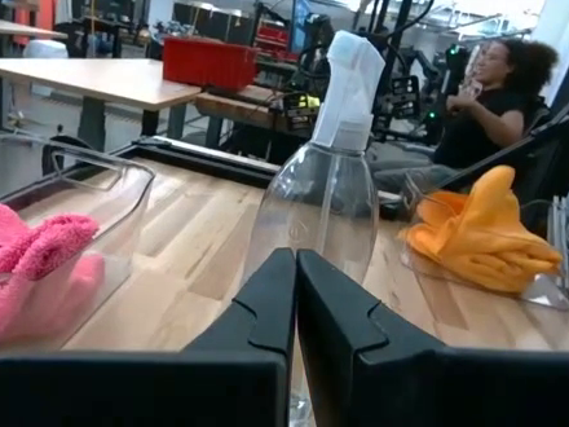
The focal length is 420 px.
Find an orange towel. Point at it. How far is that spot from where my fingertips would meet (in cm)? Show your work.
Where the fingertips would meet: pixel (299, 270), depth ≈ 11.0 cm
Orange towel: pixel (471, 237), depth ≈ 55.4 cm
Forward = object depth - fingertip depth = 55.4 - 11.0 = 44.4 cm
Right of the fingertips ≈ 27.0 cm
Down from the fingertips ≈ 3.4 cm
Straight-line distance = √(forward² + right² + down²) = √(44.4² + 27.0² + 3.4²) = 52.1 cm
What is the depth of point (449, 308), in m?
0.49
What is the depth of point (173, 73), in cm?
206.6
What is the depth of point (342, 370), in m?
0.07
